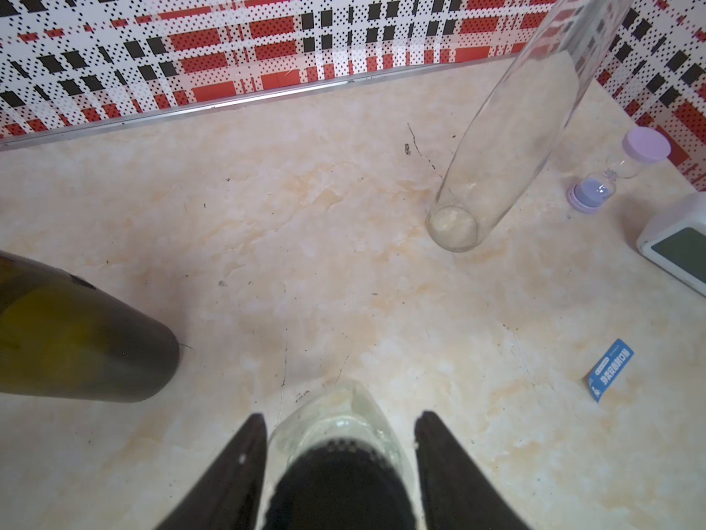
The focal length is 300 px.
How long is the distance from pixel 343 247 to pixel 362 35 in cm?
36.6

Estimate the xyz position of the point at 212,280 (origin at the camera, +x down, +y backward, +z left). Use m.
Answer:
(0.017, -0.349, 0.169)

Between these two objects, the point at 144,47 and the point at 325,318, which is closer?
the point at 325,318

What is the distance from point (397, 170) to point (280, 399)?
31.8 cm

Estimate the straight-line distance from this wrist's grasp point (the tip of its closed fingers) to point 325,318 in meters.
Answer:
0.246

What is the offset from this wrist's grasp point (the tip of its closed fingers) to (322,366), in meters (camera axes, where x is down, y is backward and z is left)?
(0.052, -0.223, 0.028)

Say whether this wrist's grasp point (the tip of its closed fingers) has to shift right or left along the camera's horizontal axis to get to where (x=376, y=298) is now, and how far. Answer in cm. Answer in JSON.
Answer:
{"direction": "right", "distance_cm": 3.2}

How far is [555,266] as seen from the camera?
0.385 m

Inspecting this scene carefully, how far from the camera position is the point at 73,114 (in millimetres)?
453

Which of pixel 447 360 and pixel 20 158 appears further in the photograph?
pixel 20 158

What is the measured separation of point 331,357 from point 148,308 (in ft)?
0.706

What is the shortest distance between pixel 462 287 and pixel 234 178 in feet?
1.091

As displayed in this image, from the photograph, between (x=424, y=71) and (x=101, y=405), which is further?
(x=424, y=71)

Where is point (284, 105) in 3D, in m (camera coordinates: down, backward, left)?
(-0.242, -0.474, 0.111)

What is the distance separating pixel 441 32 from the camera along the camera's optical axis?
1.748 ft

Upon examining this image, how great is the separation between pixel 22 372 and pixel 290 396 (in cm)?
20.1

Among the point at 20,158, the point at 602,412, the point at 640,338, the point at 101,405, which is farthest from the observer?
the point at 20,158

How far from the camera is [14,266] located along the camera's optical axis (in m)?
0.158

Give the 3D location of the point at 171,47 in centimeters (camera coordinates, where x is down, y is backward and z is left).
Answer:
(-30.2, -42.7, 27.0)

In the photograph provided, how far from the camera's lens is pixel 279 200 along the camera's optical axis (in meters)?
0.400

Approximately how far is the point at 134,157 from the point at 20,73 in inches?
7.07

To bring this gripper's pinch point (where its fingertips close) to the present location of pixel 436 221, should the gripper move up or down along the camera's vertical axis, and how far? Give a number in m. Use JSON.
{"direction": "up", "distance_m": 0.100}

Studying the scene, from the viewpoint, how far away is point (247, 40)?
1.486ft

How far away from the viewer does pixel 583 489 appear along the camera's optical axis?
0.291 m

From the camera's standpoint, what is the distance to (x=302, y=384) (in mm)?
310

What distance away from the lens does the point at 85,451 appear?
274 mm

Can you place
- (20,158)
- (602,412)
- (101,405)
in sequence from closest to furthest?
(101,405) < (602,412) < (20,158)
